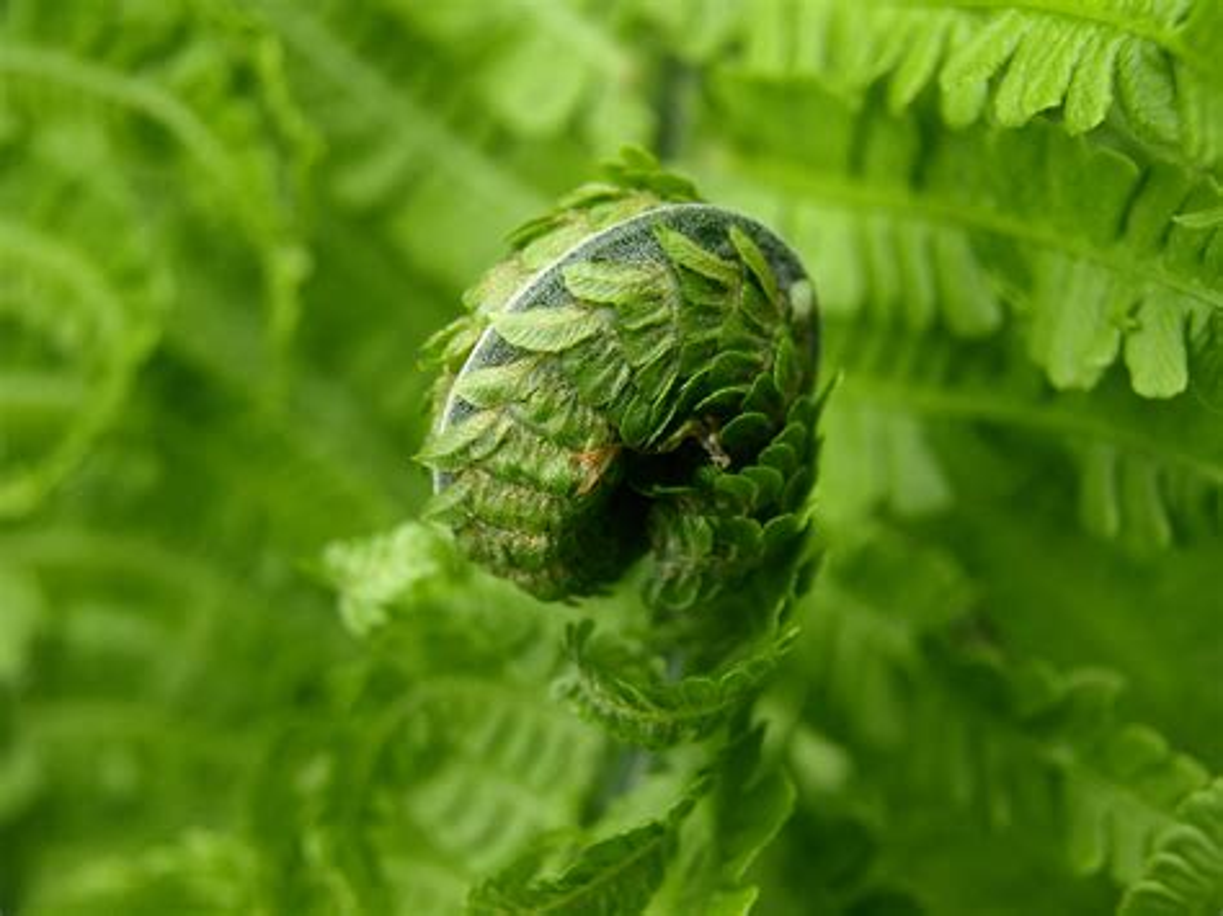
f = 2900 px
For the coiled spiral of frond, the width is 1.2 inches.
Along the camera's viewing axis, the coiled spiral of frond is 8.5 inches out.
